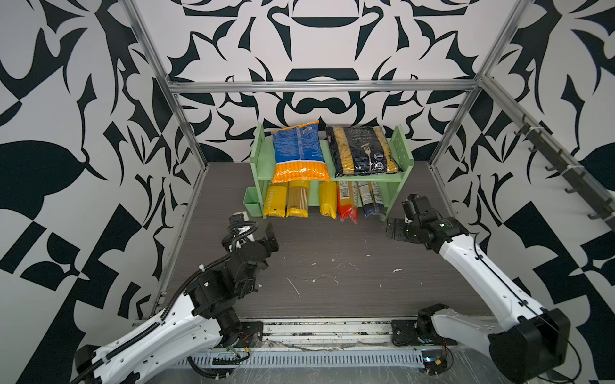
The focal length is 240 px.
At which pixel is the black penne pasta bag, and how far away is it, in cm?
(364, 149), 80.4 cm
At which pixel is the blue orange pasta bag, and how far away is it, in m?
(298, 156), 0.788 m
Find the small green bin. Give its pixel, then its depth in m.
(251, 200), 1.051 m
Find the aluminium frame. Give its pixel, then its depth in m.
(567, 167), 0.596 m
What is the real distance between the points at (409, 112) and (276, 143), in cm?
62.6
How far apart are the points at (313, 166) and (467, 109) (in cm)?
74.0
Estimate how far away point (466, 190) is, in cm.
101.9
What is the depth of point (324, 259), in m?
0.915
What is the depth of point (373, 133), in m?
0.883
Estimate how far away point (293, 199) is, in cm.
89.7
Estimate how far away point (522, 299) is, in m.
0.422
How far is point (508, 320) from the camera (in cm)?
41.6
